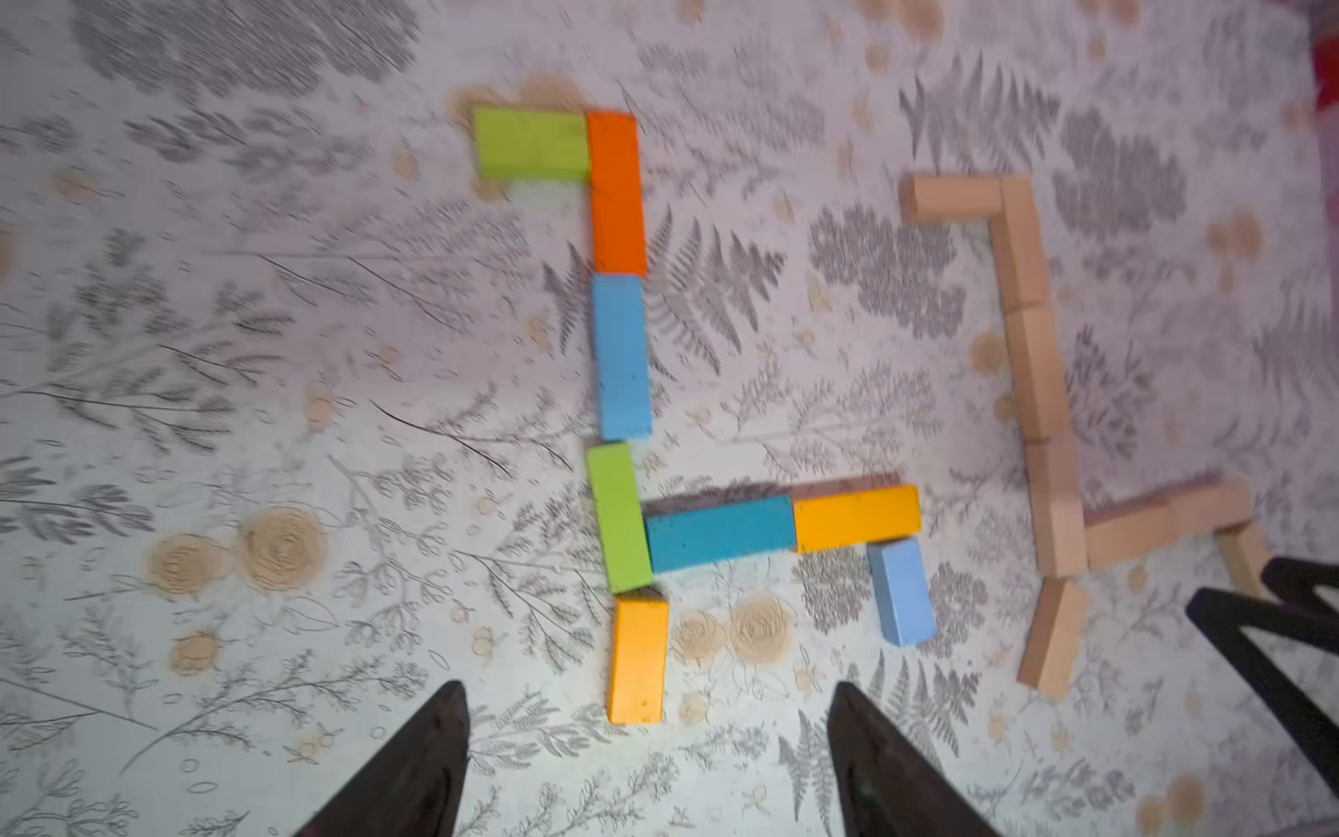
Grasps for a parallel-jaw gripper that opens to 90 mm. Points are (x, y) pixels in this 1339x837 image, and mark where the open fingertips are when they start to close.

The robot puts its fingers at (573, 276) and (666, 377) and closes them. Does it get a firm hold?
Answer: Yes

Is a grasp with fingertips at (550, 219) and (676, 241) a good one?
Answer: Yes

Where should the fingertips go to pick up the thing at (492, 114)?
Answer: [[572, 280], [663, 280]]

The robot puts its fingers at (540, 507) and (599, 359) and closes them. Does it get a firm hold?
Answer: No

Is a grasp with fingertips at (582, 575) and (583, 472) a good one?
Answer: No

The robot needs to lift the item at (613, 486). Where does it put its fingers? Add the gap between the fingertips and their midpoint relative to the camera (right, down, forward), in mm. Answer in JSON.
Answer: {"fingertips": [[766, 569], [775, 474]], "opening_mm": 53, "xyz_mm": [71, 49, 280]}

